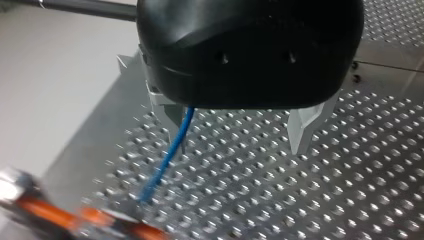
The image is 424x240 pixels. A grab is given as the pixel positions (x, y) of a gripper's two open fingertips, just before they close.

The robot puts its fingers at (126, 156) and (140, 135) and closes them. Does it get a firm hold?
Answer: No

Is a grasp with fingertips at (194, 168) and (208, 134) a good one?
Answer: No

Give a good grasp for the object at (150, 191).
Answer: [[138, 194], [179, 185]]

